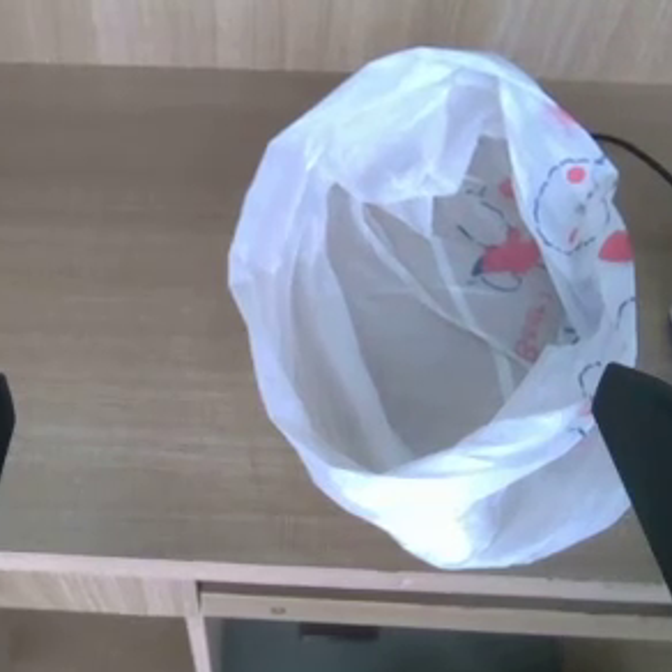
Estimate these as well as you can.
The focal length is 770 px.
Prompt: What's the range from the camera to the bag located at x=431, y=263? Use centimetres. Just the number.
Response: 55.0

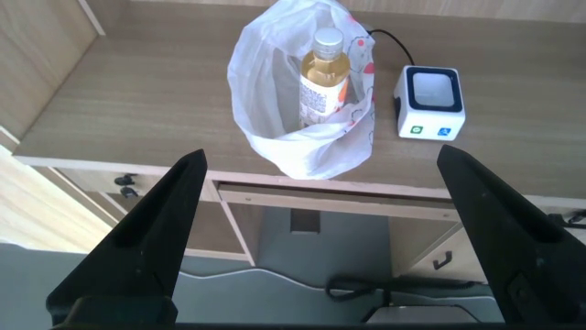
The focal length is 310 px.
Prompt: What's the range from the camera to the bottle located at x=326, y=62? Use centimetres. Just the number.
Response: 39.4

